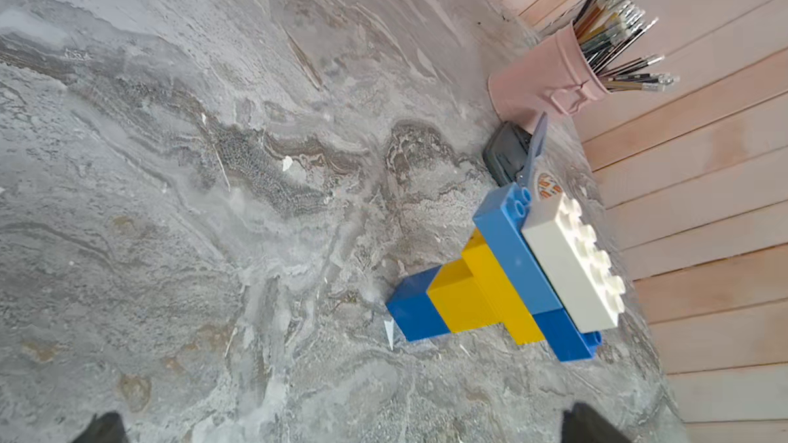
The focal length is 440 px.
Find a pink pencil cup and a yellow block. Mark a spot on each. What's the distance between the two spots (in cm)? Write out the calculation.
Pink pencil cup: at (550, 81), depth: about 50.5 cm
Yellow block: at (511, 312), depth: about 25.3 cm
Offset in the image plane: about 22.5 cm
Depth offset = 50.5 - 25.3 = 25.2 cm
Total distance = sqrt(offset in the image plane^2 + depth offset^2) = sqrt(22.5^2 + 25.2^2) = 33.8 cm
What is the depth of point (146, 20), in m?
0.272
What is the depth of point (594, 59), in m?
0.488
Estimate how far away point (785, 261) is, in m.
0.583
